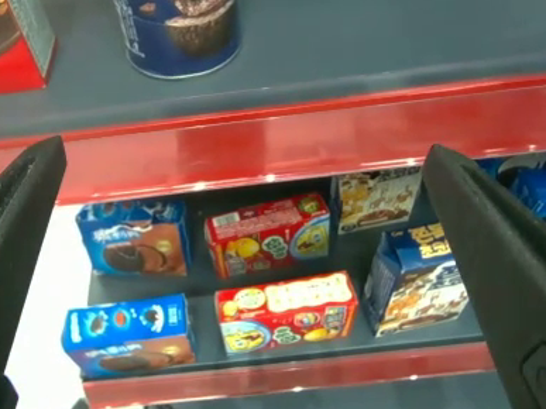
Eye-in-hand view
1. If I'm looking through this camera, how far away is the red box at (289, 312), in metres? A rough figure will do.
~0.44 metres.
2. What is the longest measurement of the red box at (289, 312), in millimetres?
~130 millimetres.
